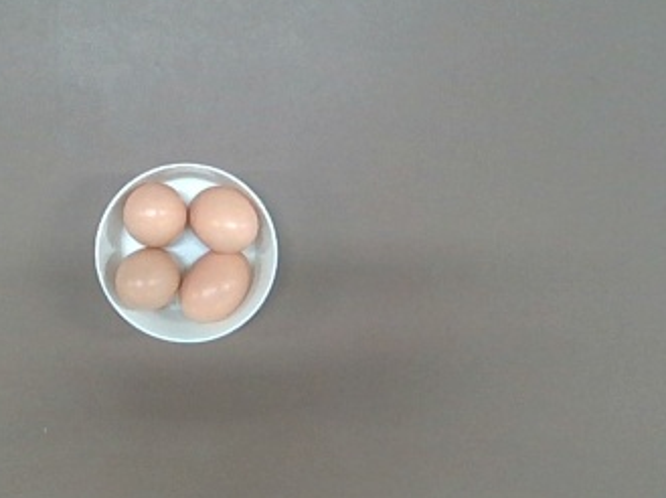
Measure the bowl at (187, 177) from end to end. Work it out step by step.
Actual size ≈ 12.1 cm
Edge pixels: (96, 254), (276, 254)
Size in the image = 276 - 96 = 180 px
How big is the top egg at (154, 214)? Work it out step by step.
Actual size ≈ 4.1 cm
Edge pixels: (154, 183), (154, 245)
Size in the image = 245 - 183 = 62 px
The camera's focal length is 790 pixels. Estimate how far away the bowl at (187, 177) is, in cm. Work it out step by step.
Depth = focal length · actual size / size in the image = 790 · 12.1 / 180 = 53.1 cm
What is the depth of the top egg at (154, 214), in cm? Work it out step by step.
Depth = focal length · actual size / size in the image = 790 · 4.1 / 62 = 52.2 cm
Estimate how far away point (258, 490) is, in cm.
59.4
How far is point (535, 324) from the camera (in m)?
0.572
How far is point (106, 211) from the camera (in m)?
0.511
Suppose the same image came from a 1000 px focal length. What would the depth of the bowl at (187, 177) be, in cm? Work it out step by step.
Depth = focal length · actual size / size in the image = 1000 · 12.1 / 180 = 67.2 cm
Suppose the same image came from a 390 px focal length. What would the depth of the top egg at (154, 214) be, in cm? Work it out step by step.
Depth = focal length · actual size / size in the image = 390 · 4.1 / 62 = 25.8 cm
